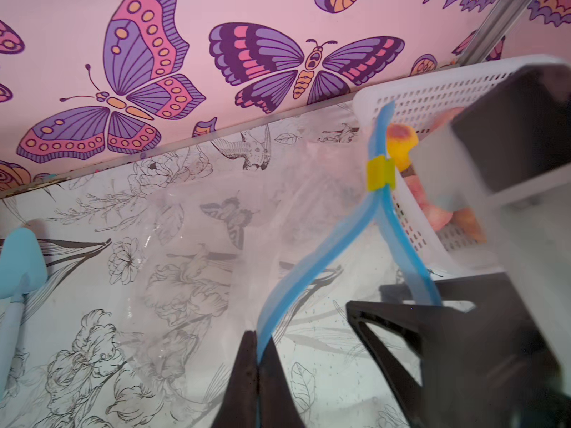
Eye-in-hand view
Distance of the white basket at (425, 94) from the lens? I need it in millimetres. The depth of the white basket at (425, 94) is 350 millimetres.
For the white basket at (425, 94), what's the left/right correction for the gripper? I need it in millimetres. Measured left/right from the fingertips, the white basket at (425, 94) sits 245 millimetres to the right.
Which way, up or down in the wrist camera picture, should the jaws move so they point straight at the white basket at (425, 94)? In image space, the end effector points at the white basket at (425, 94) after moving up.
